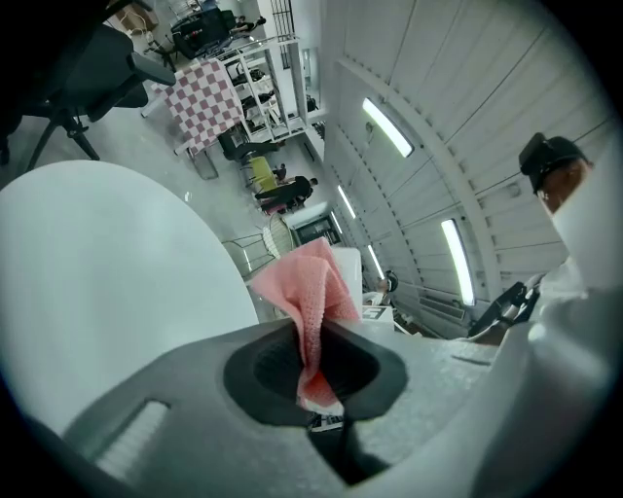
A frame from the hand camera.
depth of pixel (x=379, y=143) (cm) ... 240
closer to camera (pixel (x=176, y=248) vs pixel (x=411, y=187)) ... pixel (x=176, y=248)
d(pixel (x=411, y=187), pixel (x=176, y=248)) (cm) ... 311
